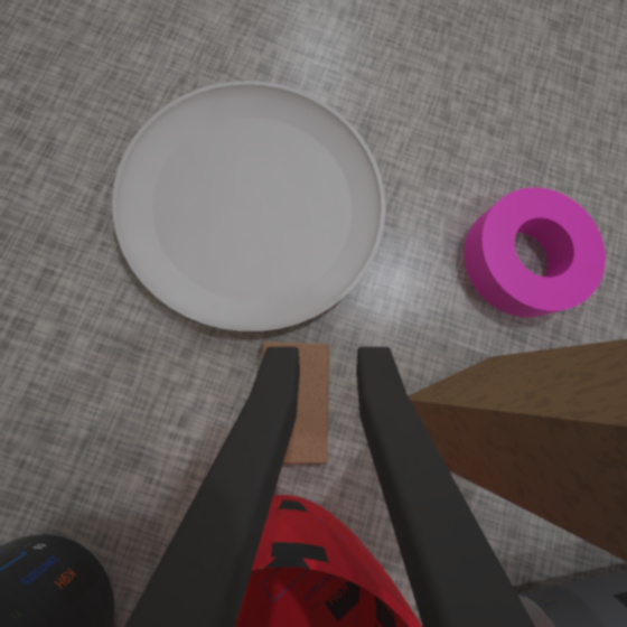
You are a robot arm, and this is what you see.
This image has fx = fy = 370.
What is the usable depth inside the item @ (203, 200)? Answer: around 0.8 centimeters
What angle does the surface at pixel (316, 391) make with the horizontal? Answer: around 0 degrees
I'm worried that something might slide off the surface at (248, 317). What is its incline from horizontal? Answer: around 27 degrees
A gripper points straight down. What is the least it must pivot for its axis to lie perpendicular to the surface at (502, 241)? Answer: around 0 degrees
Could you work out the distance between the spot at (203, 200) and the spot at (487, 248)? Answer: around 14.7 centimeters
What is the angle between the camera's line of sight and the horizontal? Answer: around 78 degrees
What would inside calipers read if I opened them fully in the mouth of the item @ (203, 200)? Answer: around 13.2 centimeters
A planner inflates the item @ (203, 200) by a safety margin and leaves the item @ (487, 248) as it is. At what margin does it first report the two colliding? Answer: around 4.8 centimeters
